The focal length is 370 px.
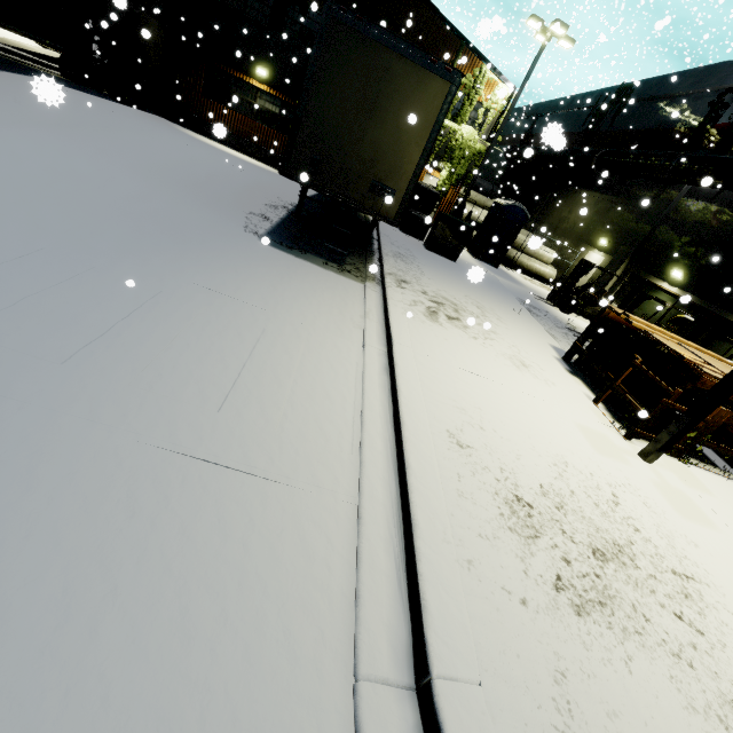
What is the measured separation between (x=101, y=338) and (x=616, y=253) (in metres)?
20.9

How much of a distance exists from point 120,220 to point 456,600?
281 inches

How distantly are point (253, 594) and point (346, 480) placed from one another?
1305 millimetres

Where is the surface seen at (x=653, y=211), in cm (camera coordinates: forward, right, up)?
(1644, 1287, 696)

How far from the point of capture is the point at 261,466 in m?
3.25

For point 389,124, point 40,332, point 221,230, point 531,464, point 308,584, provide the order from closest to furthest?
point 308,584 → point 40,332 → point 531,464 → point 389,124 → point 221,230

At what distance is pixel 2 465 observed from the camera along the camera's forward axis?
2430 millimetres

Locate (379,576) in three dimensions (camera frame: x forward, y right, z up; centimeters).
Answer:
(279, 10, -160)

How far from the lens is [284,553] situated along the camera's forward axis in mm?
2719

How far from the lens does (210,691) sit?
1963 mm

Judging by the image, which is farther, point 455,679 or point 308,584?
point 308,584

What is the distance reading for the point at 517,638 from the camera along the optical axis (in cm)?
262

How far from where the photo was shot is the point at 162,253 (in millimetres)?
5715

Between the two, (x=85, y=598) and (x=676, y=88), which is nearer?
(x=85, y=598)

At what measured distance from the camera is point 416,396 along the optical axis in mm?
4703

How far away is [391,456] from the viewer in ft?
12.9

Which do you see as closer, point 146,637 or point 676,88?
point 146,637

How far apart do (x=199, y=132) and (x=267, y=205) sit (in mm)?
15217

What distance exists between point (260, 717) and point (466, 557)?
1.77 meters

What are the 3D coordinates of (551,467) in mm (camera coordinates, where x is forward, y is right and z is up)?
(4707, 2376, -1302)

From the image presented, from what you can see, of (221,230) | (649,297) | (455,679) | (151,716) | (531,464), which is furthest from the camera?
(649,297)

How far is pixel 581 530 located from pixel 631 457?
2.95 meters

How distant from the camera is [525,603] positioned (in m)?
2.89
